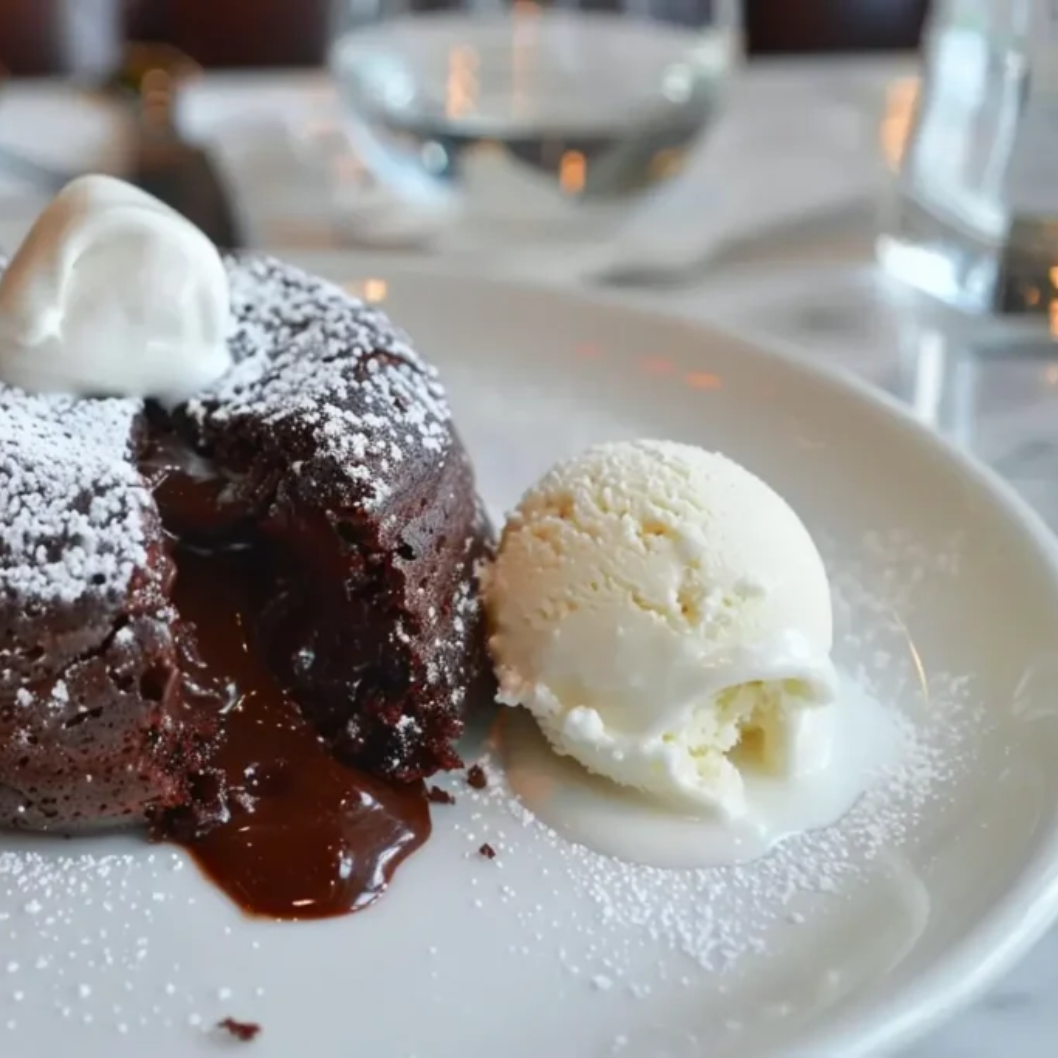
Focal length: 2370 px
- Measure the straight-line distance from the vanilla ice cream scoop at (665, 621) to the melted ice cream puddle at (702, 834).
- 2.5 cm.
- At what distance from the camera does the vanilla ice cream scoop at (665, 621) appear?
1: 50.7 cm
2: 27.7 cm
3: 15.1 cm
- 2
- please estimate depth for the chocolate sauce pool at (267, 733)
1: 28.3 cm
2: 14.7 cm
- 1
